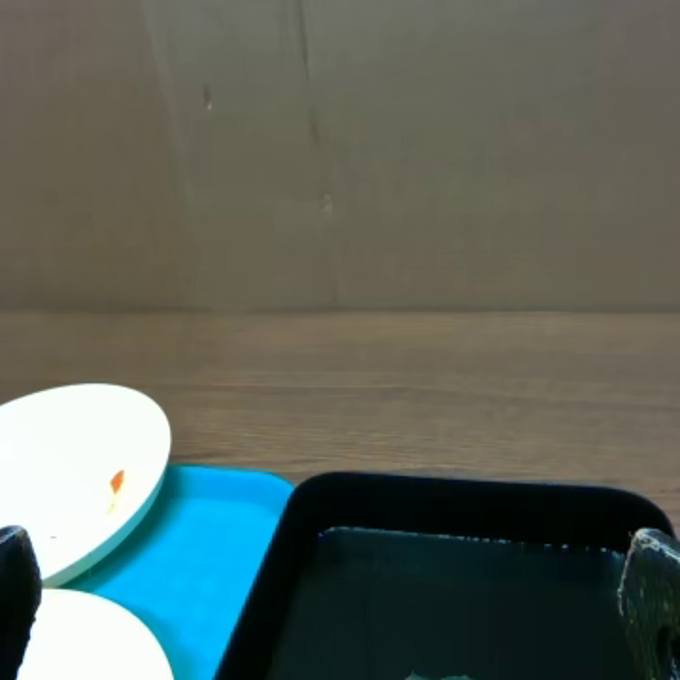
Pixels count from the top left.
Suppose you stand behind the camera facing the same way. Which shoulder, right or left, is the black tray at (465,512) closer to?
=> right
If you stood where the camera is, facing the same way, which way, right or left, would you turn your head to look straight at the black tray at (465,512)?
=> right
